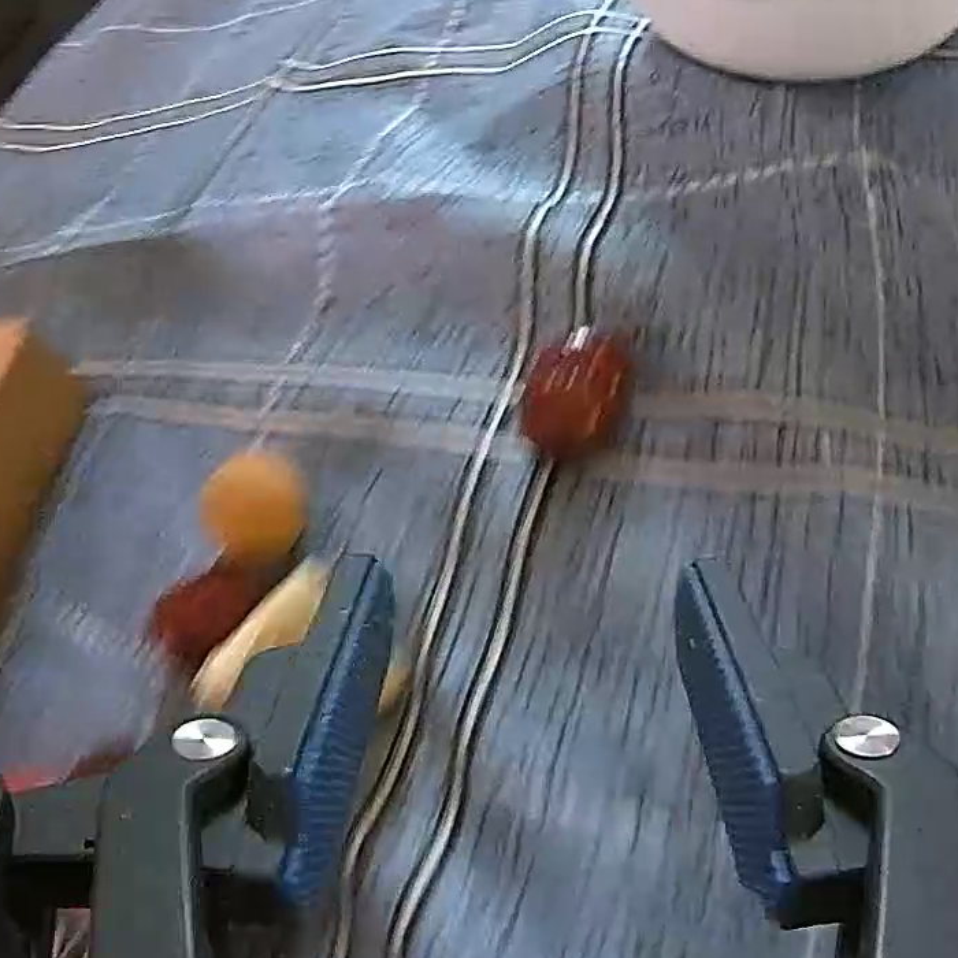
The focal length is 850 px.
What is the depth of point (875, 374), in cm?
16.7
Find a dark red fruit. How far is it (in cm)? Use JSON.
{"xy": [200, 612], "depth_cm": 17.3}
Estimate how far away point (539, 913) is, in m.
0.126
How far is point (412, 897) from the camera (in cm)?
13.3
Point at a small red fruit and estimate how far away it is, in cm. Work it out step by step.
Pixel: (576, 393)
Endpoints: (564, 458), (588, 328)
Apparent span = √((588 - 564)² + (458 - 328)²) = 132 px
Real span ≈ 2.9 cm
Distance from the camera = focal length · real span / apparent span = 850 · 2.9 / 132 = 18.7 cm
